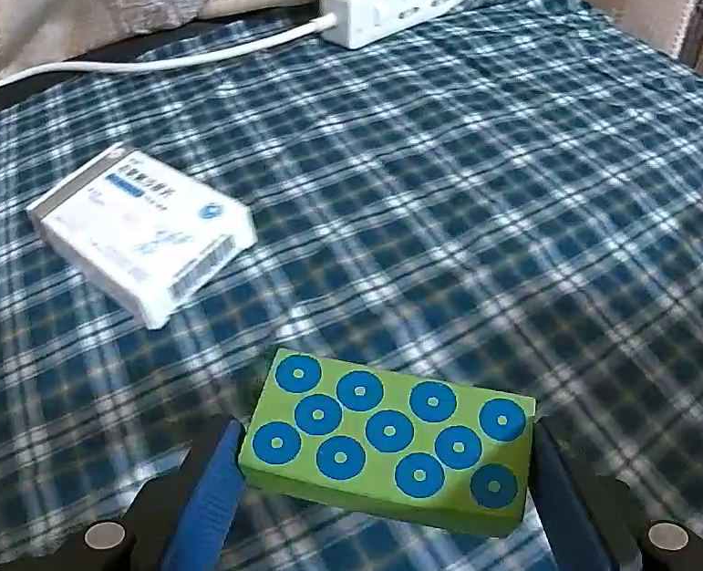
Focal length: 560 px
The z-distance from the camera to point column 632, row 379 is 20cm.
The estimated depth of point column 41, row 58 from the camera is 38cm.
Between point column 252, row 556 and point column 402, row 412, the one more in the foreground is point column 402, row 412.
